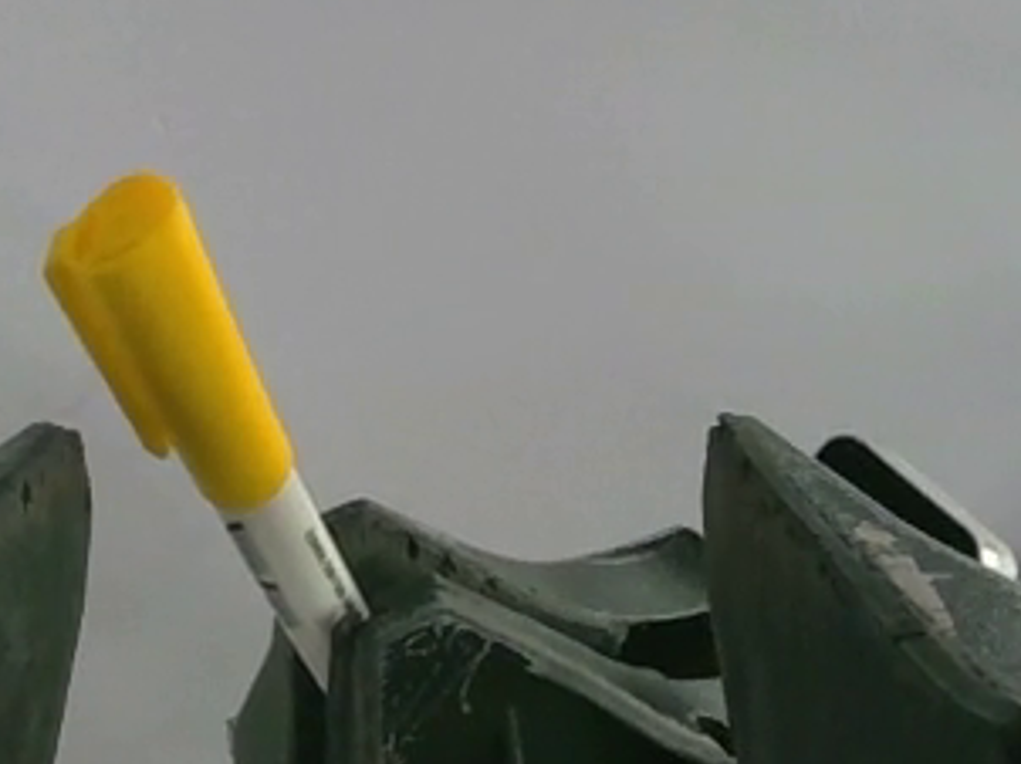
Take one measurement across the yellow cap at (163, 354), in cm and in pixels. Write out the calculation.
Actual span ≈ 1.3 cm
Opposite edges: (104, 380), (235, 323)
Span in pixels = √((235 - 104)² + (380 - 323)²) = 143 px
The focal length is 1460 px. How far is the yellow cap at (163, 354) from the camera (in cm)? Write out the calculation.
Depth = focal length × actual span / span in pixels = 1460 × 1.3 / 143 = 13.3 cm
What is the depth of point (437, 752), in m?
0.195
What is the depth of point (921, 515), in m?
0.280
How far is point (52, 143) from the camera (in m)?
0.725
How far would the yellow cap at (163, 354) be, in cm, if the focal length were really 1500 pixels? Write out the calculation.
Depth = focal length × actual span / span in pixels = 1500 × 1.3 / 143 = 13.6 cm
